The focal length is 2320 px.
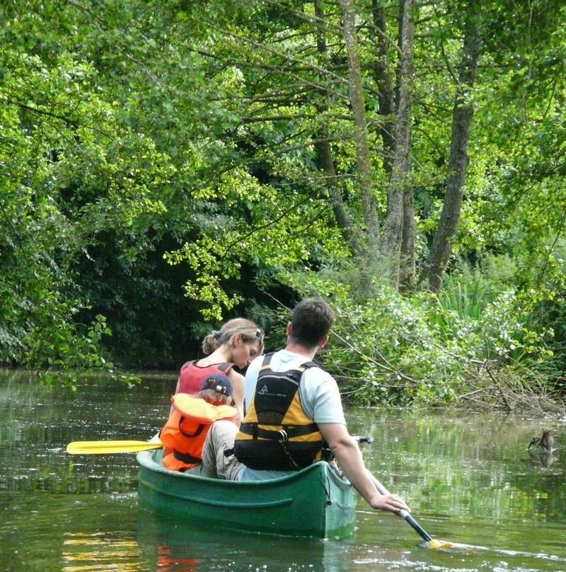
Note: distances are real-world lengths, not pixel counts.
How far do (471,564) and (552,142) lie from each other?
11750 millimetres

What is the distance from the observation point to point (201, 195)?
133ft

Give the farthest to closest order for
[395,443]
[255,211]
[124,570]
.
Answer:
[255,211] → [395,443] → [124,570]

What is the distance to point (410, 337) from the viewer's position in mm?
34437

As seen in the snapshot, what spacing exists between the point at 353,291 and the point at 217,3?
16.6 meters

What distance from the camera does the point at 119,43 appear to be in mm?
17453

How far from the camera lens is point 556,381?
36.8m

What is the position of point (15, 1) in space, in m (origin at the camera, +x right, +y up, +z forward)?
(-1.89, 2.01, 16.33)

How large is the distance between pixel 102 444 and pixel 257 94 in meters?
25.6

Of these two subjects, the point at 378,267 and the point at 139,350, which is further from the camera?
the point at 139,350

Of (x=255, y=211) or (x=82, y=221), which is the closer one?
(x=82, y=221)

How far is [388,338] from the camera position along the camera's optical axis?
34531mm

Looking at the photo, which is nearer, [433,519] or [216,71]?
[433,519]

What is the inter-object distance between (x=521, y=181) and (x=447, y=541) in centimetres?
1058

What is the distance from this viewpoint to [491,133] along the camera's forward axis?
1001 inches

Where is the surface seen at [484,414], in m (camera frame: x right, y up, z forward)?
(2.96, -1.88, 33.94)

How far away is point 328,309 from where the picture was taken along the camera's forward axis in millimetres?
12844

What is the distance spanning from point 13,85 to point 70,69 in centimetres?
160

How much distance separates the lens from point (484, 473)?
854 inches

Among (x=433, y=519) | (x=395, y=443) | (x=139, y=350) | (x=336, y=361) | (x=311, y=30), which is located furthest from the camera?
(x=139, y=350)

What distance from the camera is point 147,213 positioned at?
39906mm

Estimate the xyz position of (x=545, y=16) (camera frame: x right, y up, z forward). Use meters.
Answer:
(1.96, 2.01, 17.27)

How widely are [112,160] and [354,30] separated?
525 inches
